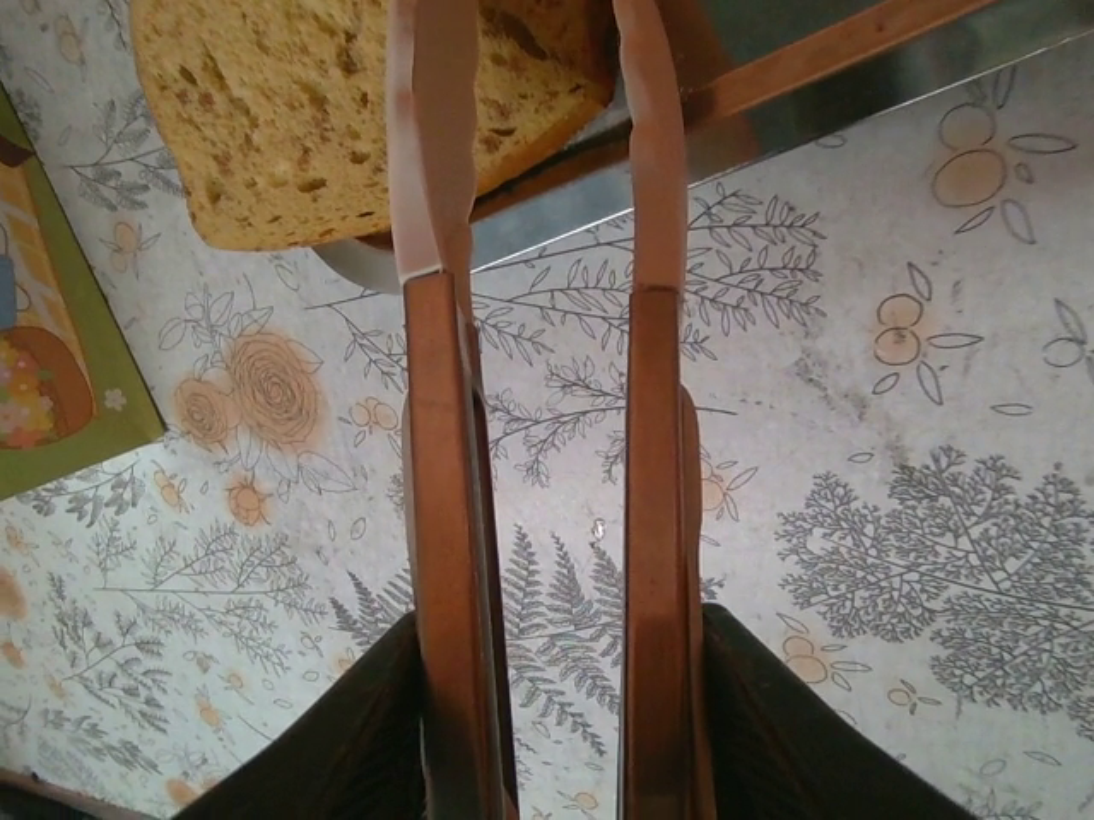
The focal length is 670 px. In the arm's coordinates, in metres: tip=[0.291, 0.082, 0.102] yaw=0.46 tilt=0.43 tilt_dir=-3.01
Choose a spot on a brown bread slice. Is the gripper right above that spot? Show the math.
Brown bread slice: pixel (264, 89)
Where the gripper would land: (563, 638)
Offset right in the image ≈ -0.099 m
Offset up in the image ≈ 0.085 m
Image right, in the arm's axes = (cos(yaw), sin(yaw)) = (cos(0.46), sin(0.46)) = (0.896, 0.444)
Image up, in the arm's axes = (-sin(yaw), cos(yaw)) = (-0.444, 0.896)
Move = offset right × image right + offset up × image up = -0.099 × (0.896, 0.444) + 0.085 × (-0.444, 0.896) = (-0.126, 0.032) m
Target = tip + move = (0.291, 0.082) + (-0.126, 0.032) = (0.165, 0.114) m
Distance to move = √((-0.126)² + 0.032²) = 0.130 m
Lined up (within 0.02 m)? 0.130 ≥ 0.02, so no
